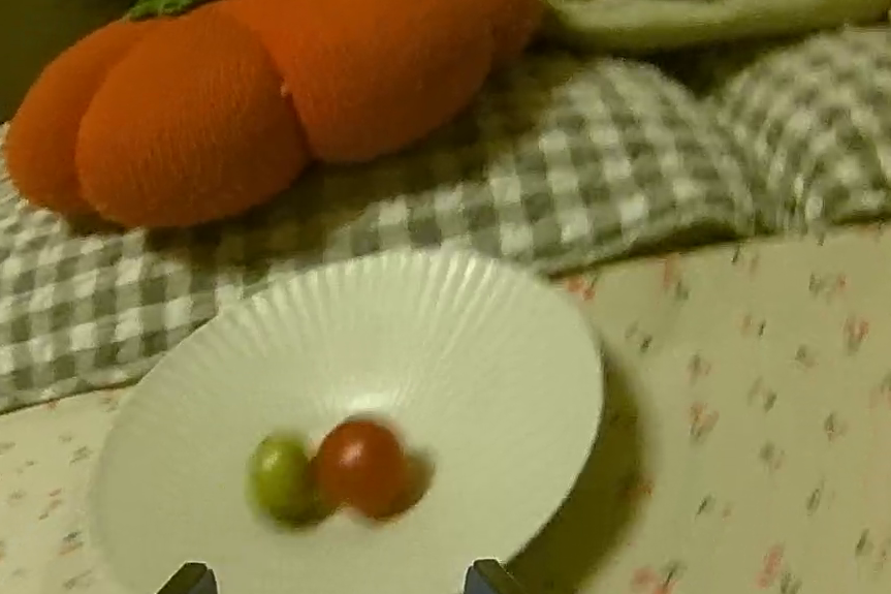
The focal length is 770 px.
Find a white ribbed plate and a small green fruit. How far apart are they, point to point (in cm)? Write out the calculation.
White ribbed plate: at (445, 321), depth ≈ 33.9 cm
Small green fruit: at (285, 478), depth ≈ 30.1 cm
Offset across the image ≈ 9.4 cm
Depth offset = 33.9 − 30.1 = 3.8 cm
Distance = √(offset across the image² + depth offset²) = √(9.4² + 3.8²) = 10.1 cm
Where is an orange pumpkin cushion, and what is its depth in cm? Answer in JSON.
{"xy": [259, 73], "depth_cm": 36.1}
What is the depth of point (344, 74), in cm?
35.7
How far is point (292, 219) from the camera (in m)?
0.416
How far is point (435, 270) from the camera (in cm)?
34.9
